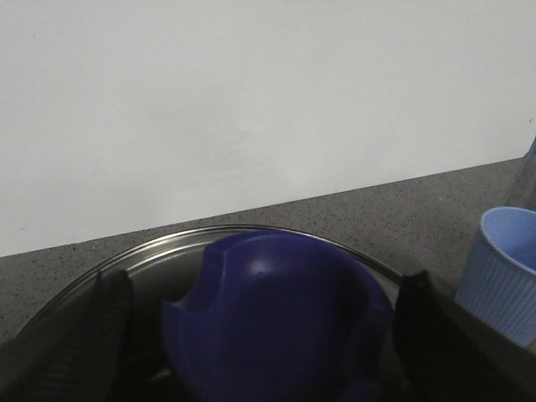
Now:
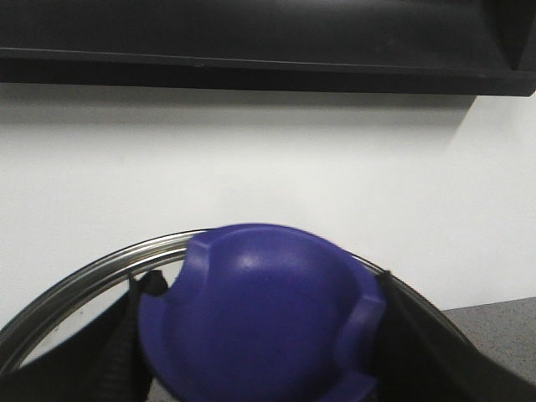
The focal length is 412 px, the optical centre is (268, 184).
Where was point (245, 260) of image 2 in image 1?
moved
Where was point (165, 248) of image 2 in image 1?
moved
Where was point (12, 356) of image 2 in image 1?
moved
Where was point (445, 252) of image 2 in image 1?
[340, 125]
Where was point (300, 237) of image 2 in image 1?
moved
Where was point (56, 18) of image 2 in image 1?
out of view
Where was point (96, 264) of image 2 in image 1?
moved
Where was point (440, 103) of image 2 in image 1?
out of view
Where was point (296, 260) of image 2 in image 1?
moved
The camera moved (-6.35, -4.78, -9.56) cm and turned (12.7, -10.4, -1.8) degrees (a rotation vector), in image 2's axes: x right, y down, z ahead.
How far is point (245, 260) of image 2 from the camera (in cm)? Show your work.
In image 1: it moved, so can't triangulate
Depth ≈ 11.6 cm
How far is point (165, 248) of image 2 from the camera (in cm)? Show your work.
In image 1: it moved, so can't triangulate
Depth ≈ 16.7 cm
